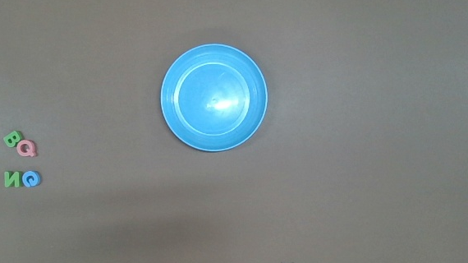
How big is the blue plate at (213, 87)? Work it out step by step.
Physical span ~ 19.8 cm
Opposite edges: (176, 59), (252, 135)
Apparent span = sqrt((252 - 176)**2 + (135 - 59)**2) = 107 px
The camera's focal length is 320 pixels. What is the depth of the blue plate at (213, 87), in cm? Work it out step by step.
Depth = focal length * physical span / apparent span = 320 * 19.8 / 107 = 59.2 cm
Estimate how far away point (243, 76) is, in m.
0.596
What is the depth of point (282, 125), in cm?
61.0
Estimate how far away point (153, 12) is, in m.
0.608
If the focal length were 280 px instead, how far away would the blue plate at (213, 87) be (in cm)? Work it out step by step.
Depth = focal length * physical span / apparent span = 280 * 19.8 / 107 = 51.8 cm
